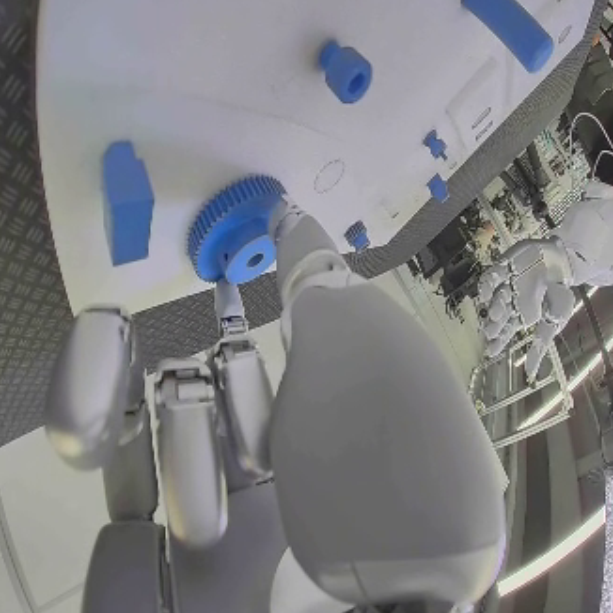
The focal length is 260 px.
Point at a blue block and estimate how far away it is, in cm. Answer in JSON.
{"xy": [126, 185], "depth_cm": 5.7}
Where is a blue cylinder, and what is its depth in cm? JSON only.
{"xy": [348, 76], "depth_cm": 6.0}
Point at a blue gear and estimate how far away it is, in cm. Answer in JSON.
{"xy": [230, 237], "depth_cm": 12.1}
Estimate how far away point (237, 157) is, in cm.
9.8
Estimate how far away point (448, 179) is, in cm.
31.5
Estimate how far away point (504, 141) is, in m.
0.299
